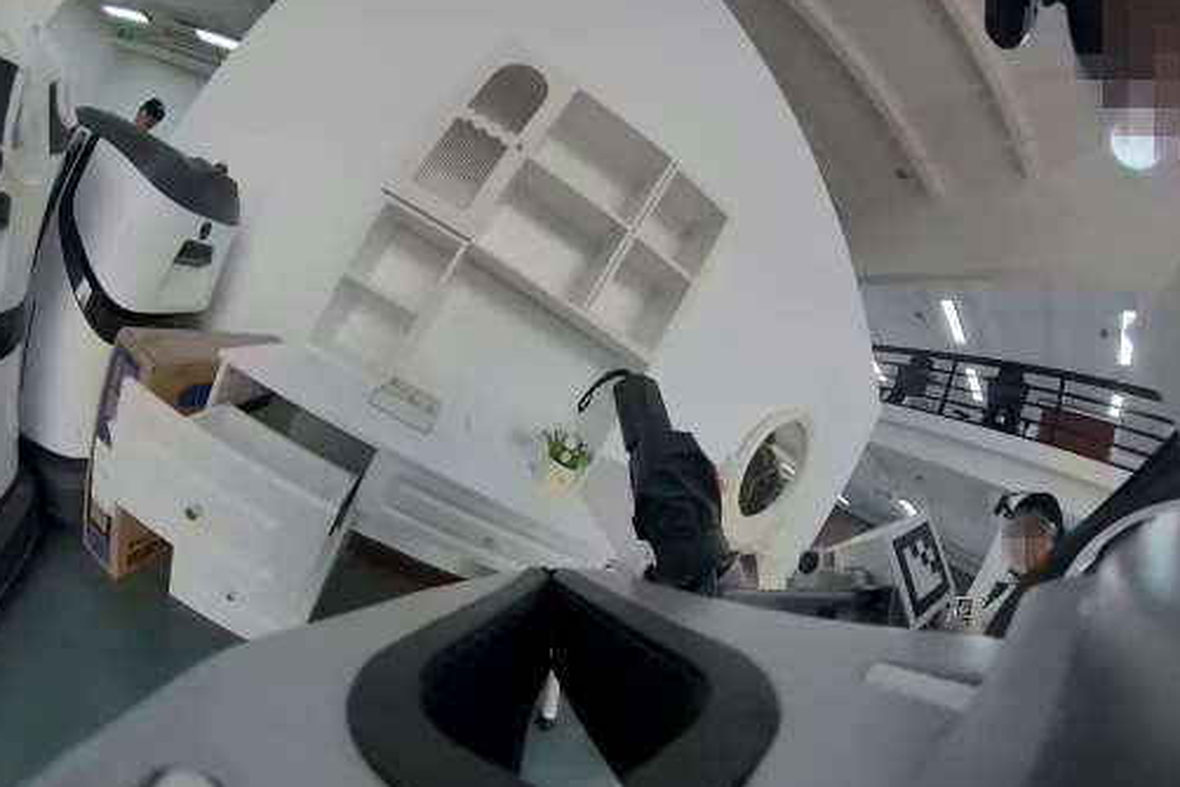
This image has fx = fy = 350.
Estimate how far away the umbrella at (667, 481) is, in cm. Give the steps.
Physical size ≈ 5.5 cm
Edge pixels: (630, 489), (715, 471)
Apparent size = √((715 − 630)² + (489 − 471)²) = 87 px
Distance = focal length × physical size ÷ apparent size = 350 × 5.5 ÷ 87 = 22.1 cm
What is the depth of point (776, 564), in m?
1.994
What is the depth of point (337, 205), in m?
1.089
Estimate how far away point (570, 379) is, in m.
1.399
